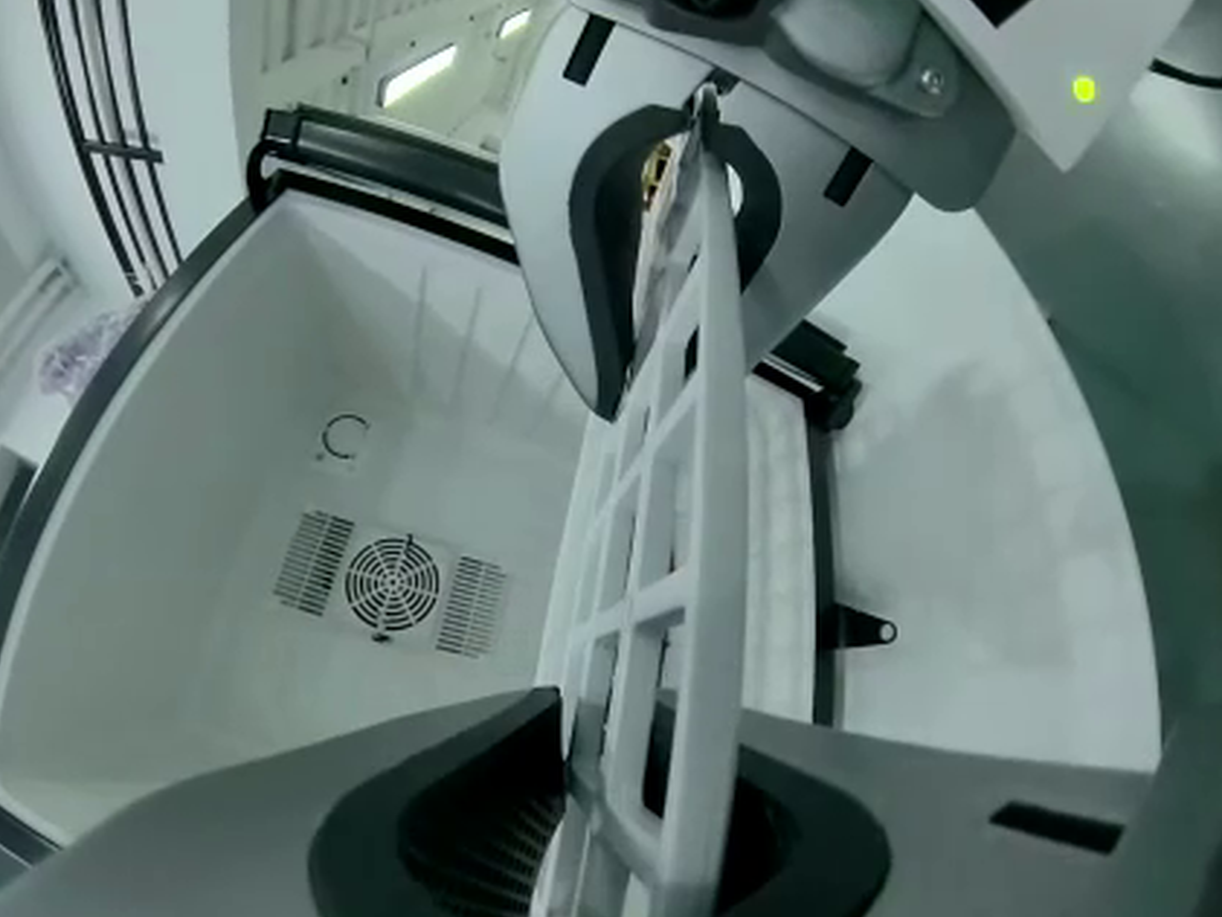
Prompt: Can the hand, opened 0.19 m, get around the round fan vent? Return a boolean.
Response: true

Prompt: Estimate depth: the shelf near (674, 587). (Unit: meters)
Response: 0.078

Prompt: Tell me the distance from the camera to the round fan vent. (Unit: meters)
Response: 0.352

